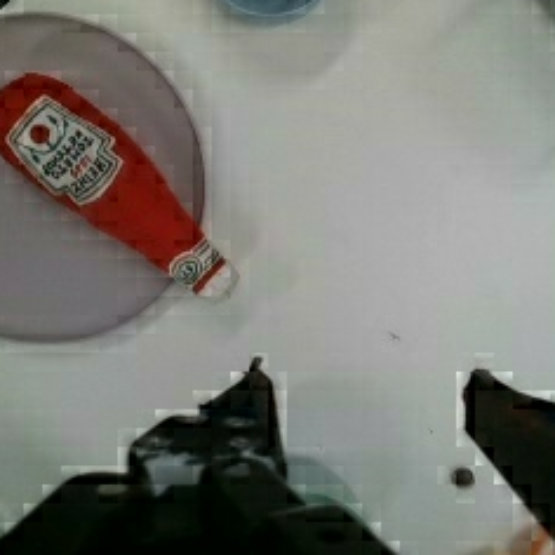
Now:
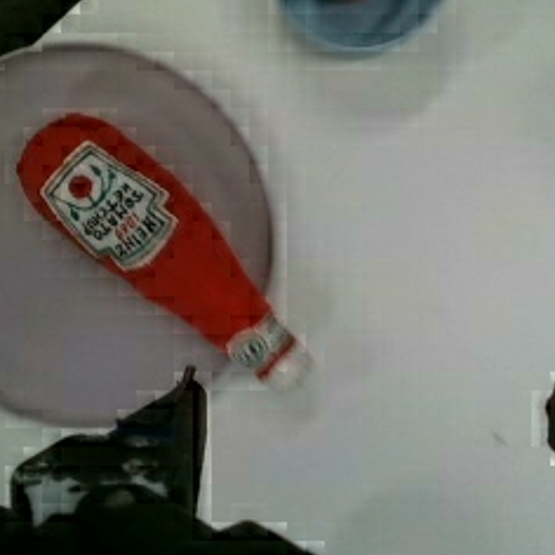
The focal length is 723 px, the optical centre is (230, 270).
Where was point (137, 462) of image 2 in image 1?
on the gripper
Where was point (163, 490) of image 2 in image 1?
on the gripper
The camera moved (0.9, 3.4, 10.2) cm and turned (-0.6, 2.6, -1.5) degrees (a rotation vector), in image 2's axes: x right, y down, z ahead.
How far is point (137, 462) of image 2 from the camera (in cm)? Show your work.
Match in image 1: it moves with the camera, so can't triangulate
Depth by eye ~ 11.6 cm
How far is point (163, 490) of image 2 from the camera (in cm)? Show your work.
Match in image 1: it moves with the camera, so can't triangulate
Depth by eye ~ 10.9 cm
